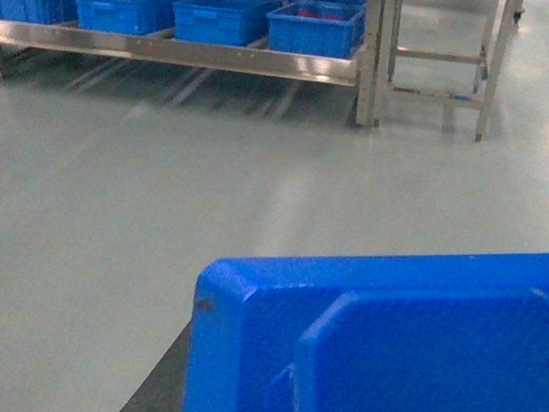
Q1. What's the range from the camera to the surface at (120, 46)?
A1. Roughly 236 cm.

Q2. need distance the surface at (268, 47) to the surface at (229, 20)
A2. Approximately 20 cm.

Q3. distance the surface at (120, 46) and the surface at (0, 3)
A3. It's about 61 cm.

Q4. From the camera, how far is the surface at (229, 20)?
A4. About 222 cm.

